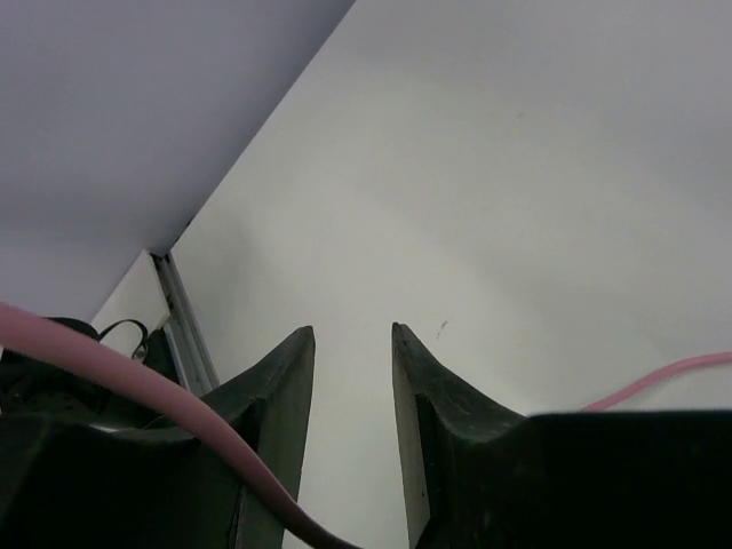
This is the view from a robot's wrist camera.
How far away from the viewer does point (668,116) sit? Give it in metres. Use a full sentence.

The estimated depth of point (668,116) from the camera is 0.256 m.

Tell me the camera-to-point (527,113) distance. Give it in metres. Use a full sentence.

From the viewpoint of this photo, point (527,113) is 0.323 m away.

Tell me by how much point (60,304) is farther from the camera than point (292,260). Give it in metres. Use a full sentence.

With point (292,260) set to zero depth, point (60,304) sits at 0.228 m.

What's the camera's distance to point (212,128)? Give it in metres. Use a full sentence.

Point (212,128) sits 0.637 m from the camera.

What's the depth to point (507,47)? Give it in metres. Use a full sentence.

Point (507,47) has a depth from the camera of 0.364 m.

